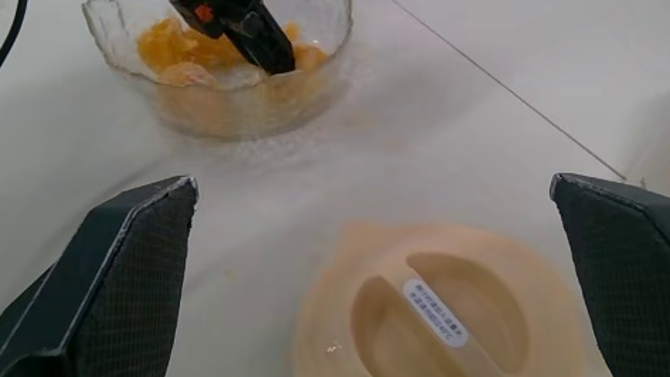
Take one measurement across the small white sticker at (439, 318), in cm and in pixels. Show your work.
True size ≈ 3.9 cm
Endpoints: (406, 280), (463, 345)
Size in the image = √((463 − 406)² + (345 − 280)²) = 86 px
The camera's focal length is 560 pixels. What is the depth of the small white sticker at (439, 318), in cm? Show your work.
Depth = focal length × true size / size in the image = 560 × 3.9 / 86 = 25.4 cm
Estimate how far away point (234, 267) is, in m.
0.310
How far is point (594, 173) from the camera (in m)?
0.361
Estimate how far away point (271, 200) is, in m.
0.347
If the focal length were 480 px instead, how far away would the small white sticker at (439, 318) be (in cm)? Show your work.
Depth = focal length × true size / size in the image = 480 × 3.9 / 86 = 21.8 cm
